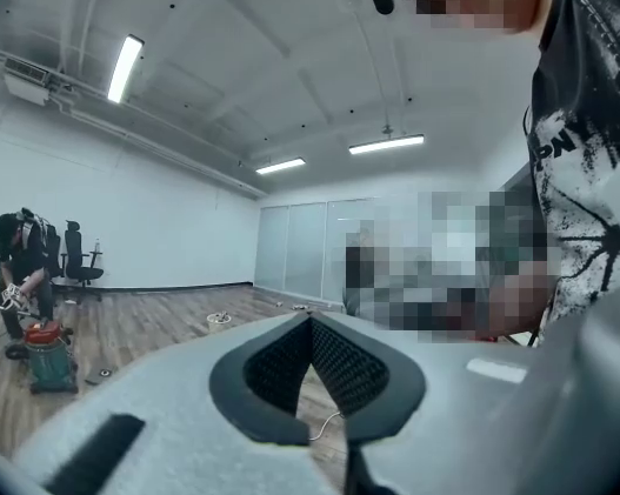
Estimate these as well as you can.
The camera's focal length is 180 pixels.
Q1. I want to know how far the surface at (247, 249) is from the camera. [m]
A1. I'd say 5.164 m.

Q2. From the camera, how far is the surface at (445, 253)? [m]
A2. It's about 3.002 m away.

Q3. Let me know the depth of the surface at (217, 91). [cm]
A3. Looks like 229.8 cm.

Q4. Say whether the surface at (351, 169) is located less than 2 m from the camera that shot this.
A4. no

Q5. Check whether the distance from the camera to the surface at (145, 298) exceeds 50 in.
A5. yes

